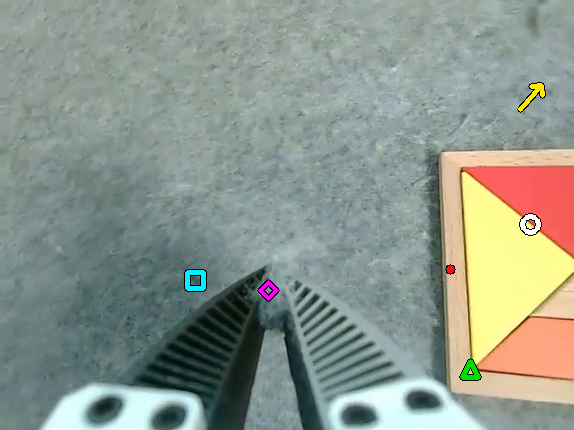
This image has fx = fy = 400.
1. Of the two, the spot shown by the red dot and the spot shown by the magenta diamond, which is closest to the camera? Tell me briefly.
Closer: the spot shown by the magenta diamond
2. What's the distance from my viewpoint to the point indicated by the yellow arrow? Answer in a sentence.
It's roughly 8.8in from the lens.
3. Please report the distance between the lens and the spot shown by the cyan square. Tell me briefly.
About 9.2in from the camera.
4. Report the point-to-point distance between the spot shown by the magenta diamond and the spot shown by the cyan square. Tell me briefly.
Estimated: 4.8in.
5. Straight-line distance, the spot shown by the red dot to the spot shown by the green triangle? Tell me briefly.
Roughly 1.8in in a straight line.
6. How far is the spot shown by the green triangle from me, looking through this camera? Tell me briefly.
Looks like 7.2in.
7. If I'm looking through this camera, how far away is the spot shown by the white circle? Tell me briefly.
Looks like 7.7in.
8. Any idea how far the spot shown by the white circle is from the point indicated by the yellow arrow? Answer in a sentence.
It's about 3.3in.
